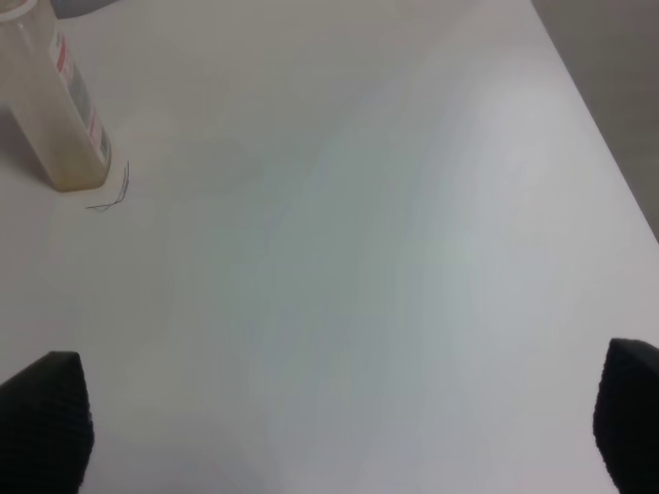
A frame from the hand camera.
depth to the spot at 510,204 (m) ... 0.450
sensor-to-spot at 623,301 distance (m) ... 0.397
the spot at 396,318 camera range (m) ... 0.393
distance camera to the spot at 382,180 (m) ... 0.468
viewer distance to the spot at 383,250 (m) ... 0.427
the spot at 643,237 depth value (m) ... 0.428
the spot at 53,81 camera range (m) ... 0.399
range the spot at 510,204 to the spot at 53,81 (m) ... 0.320
